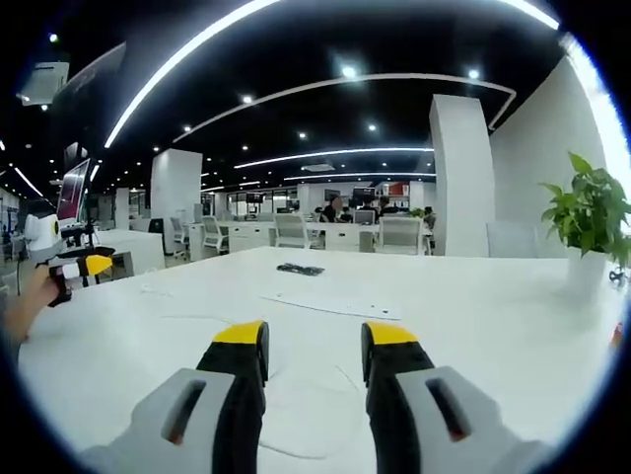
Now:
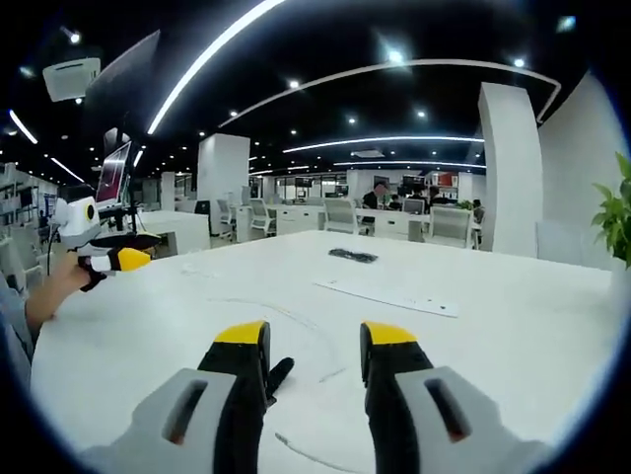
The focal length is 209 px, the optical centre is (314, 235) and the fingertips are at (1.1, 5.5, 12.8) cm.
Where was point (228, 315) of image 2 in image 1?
[186, 331]
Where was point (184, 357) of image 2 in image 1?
[148, 373]
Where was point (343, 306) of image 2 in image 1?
[291, 317]
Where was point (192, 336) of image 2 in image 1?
[152, 354]
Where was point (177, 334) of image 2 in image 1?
[137, 352]
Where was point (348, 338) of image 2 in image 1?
[296, 345]
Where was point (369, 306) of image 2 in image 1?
[315, 315]
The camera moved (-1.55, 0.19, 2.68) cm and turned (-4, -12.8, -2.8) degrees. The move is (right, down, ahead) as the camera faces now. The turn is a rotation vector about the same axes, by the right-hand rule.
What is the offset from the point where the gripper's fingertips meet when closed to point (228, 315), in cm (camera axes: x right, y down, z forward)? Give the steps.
Same point in image 1: (186, 331)
Lens distortion: too large to triangulate
Estimated depth ≈ 28.7 cm
Right of the camera ≈ -13.3 cm
Down from the camera ≈ 12.4 cm
Offset = (right, down, depth) - fingertips = (-13.3, 12.4, 28.7) - (1.1, 5.5, 12.8) = (-14.4, 6.9, 15.9) cm
Would the fingertips close on that exact spot? no
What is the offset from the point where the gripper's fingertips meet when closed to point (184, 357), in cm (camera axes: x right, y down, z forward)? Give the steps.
Same point in image 1: (148, 373)
Lens distortion: too large to triangulate
Estimated depth ≈ 17.8 cm
Right of the camera ≈ -15.1 cm
Down from the camera ≈ 14.3 cm
Offset = (right, down, depth) - fingertips = (-15.1, 14.3, 17.8) - (1.1, 5.5, 12.8) = (-16.2, 8.8, 5.0) cm
Would the fingertips close on that exact spot? no
